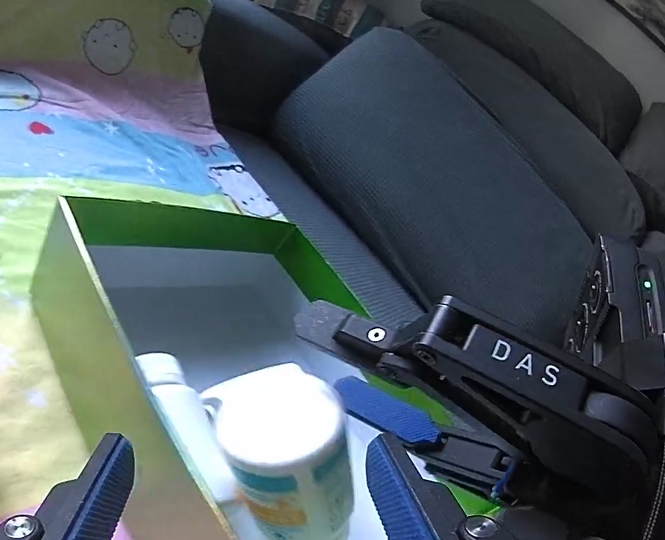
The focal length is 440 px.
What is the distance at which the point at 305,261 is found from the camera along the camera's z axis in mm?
346

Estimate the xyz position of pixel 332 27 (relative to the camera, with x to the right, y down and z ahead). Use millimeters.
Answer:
(23, -573, 923)

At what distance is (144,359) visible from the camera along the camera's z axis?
195mm

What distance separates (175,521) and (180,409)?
0.184 feet

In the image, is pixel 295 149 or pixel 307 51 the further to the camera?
pixel 307 51

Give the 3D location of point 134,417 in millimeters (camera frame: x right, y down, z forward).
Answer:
(-74, 55, 146)

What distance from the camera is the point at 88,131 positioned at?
1.267 feet

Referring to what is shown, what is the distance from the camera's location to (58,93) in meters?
0.392

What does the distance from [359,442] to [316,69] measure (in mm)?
772

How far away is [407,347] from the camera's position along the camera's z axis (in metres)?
0.138

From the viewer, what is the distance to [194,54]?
22.84 inches

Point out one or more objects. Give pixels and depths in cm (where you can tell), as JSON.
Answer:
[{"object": "labelled white bottle", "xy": [292, 480]}, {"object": "dark grey sofa", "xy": [434, 162], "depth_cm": 71.8}, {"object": "plain white bottle", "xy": [179, 403], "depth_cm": 18.2}, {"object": "green box", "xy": [87, 339], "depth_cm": 16.7}]

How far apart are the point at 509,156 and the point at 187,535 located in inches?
30.64

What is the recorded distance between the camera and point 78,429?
6.98 inches

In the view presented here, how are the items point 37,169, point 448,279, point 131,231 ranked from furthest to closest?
1. point 448,279
2. point 37,169
3. point 131,231

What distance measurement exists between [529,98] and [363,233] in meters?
0.496

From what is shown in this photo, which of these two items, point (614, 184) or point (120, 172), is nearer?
point (120, 172)

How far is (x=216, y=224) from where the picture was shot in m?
0.291
